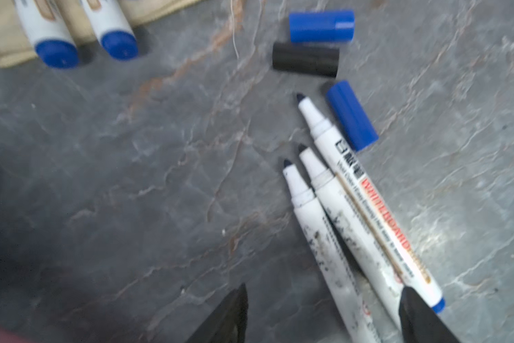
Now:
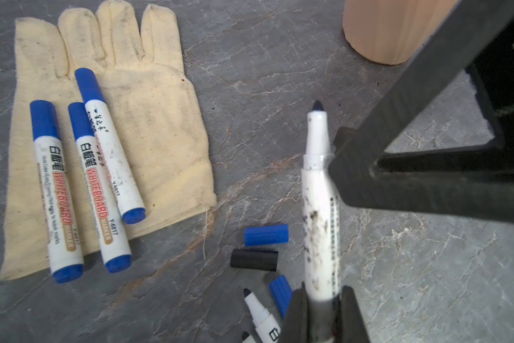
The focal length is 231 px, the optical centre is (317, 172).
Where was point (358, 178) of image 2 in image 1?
moved
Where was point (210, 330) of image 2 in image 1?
[254, 145]
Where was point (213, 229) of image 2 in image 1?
[244, 21]
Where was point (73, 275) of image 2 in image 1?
[65, 57]
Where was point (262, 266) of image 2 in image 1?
[317, 67]
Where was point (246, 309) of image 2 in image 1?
[298, 122]
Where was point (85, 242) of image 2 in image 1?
[72, 23]
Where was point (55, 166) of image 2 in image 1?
out of view
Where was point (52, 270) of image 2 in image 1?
[32, 43]
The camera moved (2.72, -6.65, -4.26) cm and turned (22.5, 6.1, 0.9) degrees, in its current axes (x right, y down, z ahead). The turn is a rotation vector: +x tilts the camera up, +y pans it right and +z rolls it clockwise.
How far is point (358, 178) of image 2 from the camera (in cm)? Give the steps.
Match in image 1: it moved, so can't triangulate
Estimated depth ≈ 6.8 cm
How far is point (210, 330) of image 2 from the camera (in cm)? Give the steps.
Match in image 1: (254, 145)
Lens distortion: small, but non-square pixels can throw off triangulation
Estimated depth ≈ 15.7 cm
